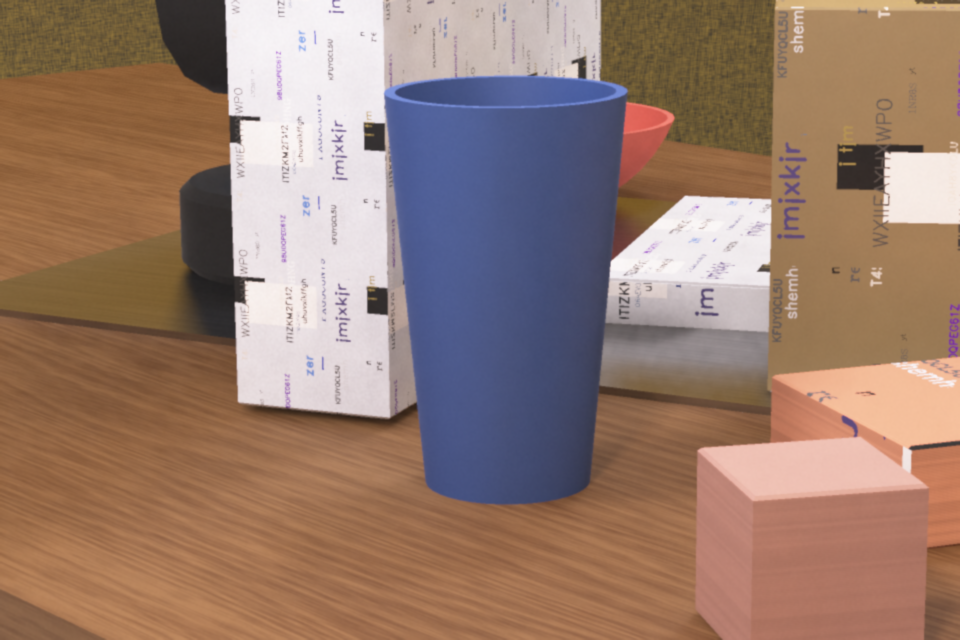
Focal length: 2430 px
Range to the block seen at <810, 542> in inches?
The z-distance from the camera to the block seen at <810, 542> is 21.3 inches.

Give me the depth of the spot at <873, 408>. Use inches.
In this image, the depth of the spot at <873, 408> is roughly 25.9 inches.

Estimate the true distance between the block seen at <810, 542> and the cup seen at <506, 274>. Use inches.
A string stretched from the block seen at <810, 542> to the cup seen at <506, 274> would measure 5.6 inches.

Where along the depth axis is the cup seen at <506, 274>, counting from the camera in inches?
In this image, the depth of the cup seen at <506, 274> is roughly 25.5 inches.

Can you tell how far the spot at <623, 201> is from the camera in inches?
Seen from the camera, the spot at <623, 201> lies at a depth of 43.7 inches.

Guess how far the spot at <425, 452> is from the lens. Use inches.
The camera is separated from the spot at <425, 452> by 26.9 inches.

